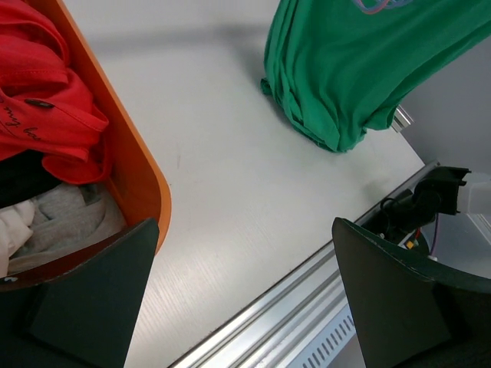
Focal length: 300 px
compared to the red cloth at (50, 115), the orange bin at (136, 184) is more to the right in this shot.
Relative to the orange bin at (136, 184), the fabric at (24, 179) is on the left in the image.
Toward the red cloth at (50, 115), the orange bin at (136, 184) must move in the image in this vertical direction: up.
